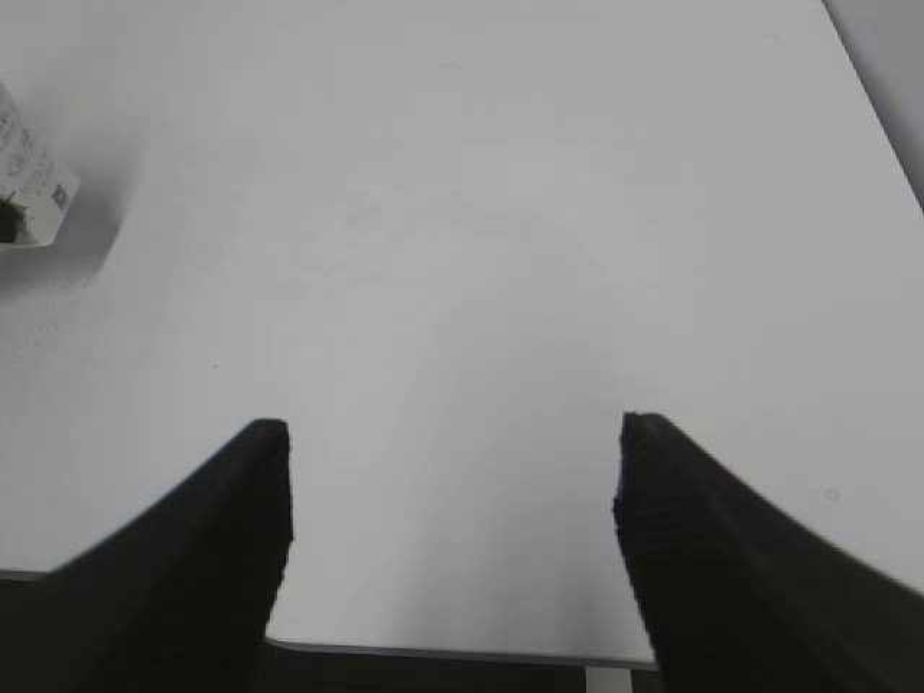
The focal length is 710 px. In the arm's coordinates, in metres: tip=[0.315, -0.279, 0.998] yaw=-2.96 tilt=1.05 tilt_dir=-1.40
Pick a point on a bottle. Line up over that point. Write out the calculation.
Bottle: pixel (29, 179)
Spot straight below the gripper: (443, 690)
Offset right in the picture ~ -0.213 m
Offset up in the picture ~ 0.228 m
Picture right, in the arm's axes = (cos(yaw), sin(yaw)) = (cos(-2.96), sin(-2.96)) = (-0.984, -0.181)
Picture up, in the arm's axes = (-sin(yaw), cos(yaw)) = (0.181, -0.984)
Move = offset right * picture right + offset up * picture up = -0.213 * (-0.984, -0.181) + 0.228 * (0.181, -0.984) = (0.251, -0.186) m
Goal = tip + move = (0.315, -0.279) + (0.251, -0.186) = (0.566, -0.465) m
Distance to move = sqrt(0.251**2 + (-0.186)**2) = 0.312 m
Lined up before moving (within 0.02 m)? 0.312 >= 0.02, so no
